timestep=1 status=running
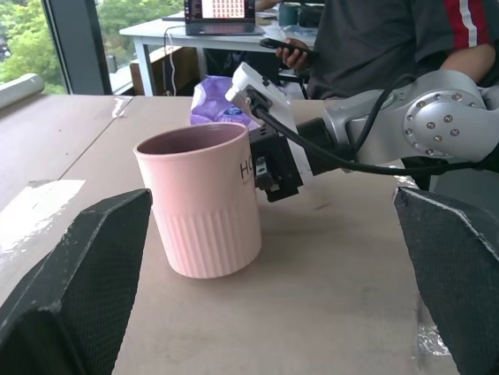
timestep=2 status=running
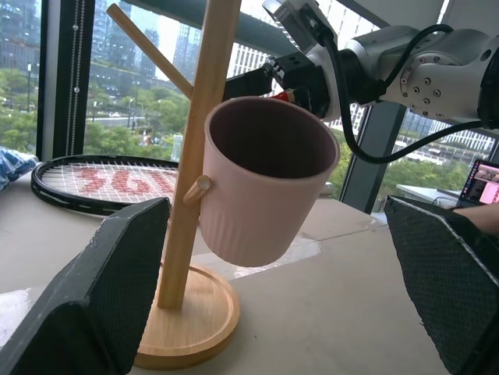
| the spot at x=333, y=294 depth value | 0.348 m |
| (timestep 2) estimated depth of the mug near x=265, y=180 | 0.144 m |
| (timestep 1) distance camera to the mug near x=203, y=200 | 0.221 m |
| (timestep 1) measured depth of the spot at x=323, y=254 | 0.285 m |
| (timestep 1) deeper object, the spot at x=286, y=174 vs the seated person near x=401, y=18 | the seated person near x=401, y=18 |
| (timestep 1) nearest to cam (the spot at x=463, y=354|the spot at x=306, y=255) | the spot at x=463, y=354 |
